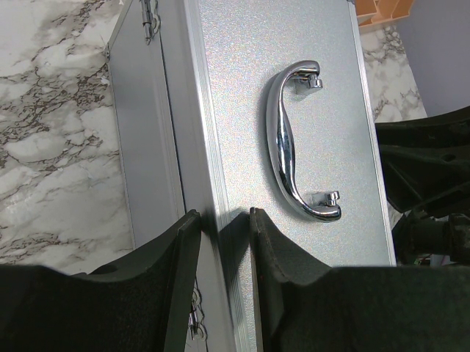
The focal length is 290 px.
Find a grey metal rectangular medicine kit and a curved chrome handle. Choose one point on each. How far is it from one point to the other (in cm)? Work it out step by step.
Grey metal rectangular medicine kit: at (214, 77), depth ≈ 14.5 cm
Curved chrome handle: at (325, 209), depth ≈ 17.1 cm
Gap across the image ≈ 9.4 cm
Depth gap = 17.1 − 14.5 = 2.6 cm
Total distance = √(gap across the image² + depth gap²) = √(9.4² + 2.6²) = 9.8 cm
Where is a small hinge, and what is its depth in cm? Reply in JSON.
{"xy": [198, 331], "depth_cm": 16.0}
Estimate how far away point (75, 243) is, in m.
0.239
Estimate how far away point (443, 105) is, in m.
0.665
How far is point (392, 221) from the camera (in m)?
0.539
